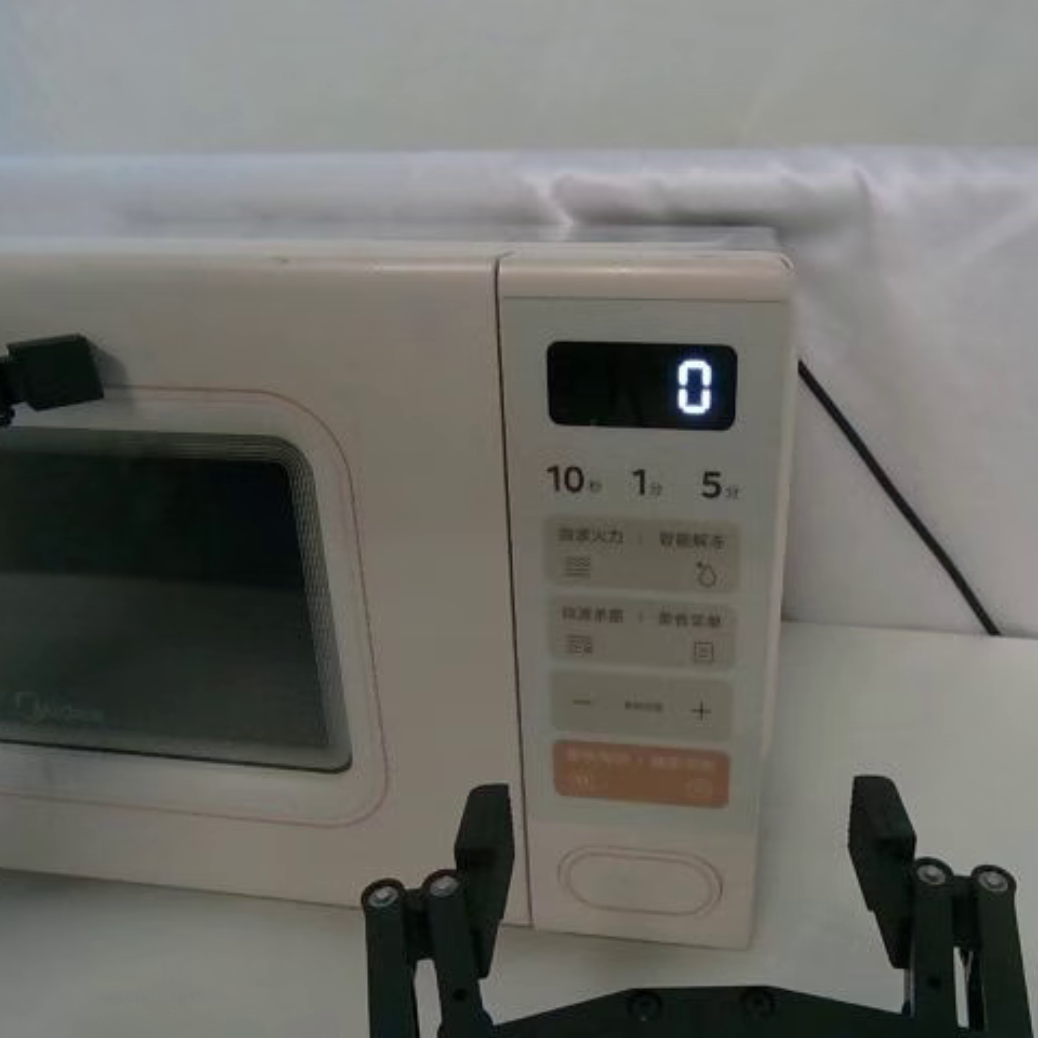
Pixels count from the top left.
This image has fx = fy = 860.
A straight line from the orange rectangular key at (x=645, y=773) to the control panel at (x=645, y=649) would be 4.5 cm long.
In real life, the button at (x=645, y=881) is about 5.6 cm long.
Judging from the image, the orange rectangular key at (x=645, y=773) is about 5.7 cm long.
